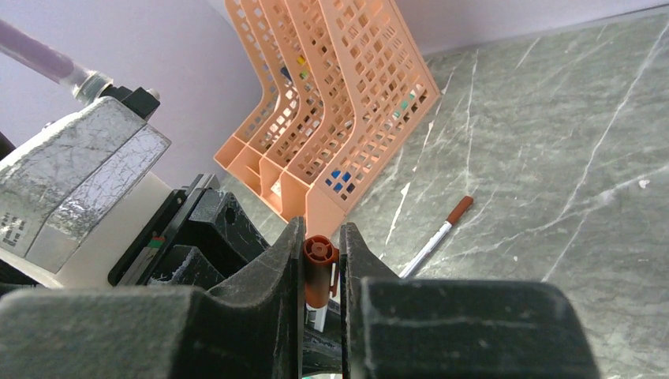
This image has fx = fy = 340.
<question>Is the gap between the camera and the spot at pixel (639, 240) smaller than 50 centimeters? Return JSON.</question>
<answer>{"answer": true}</answer>
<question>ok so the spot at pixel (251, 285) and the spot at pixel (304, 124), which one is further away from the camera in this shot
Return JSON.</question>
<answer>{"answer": "spot at pixel (304, 124)"}</answer>
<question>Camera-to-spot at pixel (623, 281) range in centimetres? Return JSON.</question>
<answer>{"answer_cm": 30.4}</answer>
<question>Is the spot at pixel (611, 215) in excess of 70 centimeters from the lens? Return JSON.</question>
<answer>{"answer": false}</answer>
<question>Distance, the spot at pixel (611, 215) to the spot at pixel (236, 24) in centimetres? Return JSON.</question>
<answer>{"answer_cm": 65.1}</answer>
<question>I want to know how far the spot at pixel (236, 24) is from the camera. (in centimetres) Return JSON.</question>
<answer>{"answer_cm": 64.2}</answer>
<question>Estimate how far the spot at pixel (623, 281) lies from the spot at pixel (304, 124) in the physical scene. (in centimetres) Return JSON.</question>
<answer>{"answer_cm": 49.3}</answer>
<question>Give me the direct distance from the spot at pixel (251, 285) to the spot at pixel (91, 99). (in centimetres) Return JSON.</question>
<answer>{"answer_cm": 8.8}</answer>
